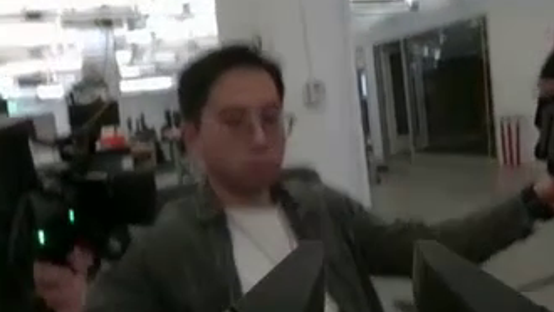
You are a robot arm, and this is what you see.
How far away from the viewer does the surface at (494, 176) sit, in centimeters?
Depth: 524.8 centimeters.
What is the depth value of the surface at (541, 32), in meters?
The depth is 5.490 meters.
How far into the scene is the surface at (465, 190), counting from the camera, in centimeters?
491.1 centimeters or so.
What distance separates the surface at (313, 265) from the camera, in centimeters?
About 9.1 centimeters from the camera.
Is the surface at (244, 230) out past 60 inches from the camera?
no
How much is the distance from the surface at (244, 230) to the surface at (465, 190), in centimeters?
Roughly 441.0 centimeters.
